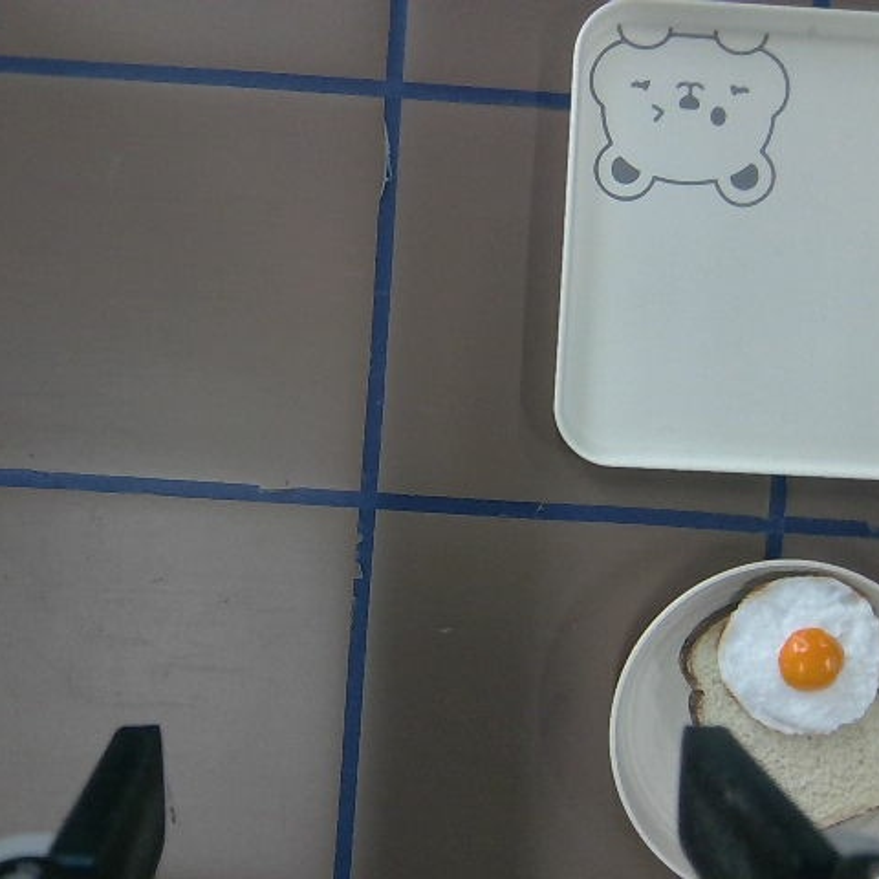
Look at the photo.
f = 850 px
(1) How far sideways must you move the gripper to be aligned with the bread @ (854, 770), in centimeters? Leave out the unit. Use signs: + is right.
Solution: +27.5
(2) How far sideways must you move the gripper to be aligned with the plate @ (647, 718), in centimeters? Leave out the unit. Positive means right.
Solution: +16.2
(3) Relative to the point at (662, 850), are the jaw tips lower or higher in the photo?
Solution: higher
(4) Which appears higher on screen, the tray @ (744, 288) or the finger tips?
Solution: the tray @ (744, 288)
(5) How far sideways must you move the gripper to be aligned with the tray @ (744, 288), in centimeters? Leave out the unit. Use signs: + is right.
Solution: +21.9
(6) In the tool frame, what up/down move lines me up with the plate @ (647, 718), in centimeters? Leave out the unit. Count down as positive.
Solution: +14.0
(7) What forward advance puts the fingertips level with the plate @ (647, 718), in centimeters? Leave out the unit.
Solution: 32.3
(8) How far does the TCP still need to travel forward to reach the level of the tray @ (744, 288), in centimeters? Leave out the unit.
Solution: 34.8
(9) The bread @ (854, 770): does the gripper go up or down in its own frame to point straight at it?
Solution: down
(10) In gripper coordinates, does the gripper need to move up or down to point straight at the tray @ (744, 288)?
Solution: up
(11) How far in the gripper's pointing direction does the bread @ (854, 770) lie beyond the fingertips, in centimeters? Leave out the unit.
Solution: 30.5
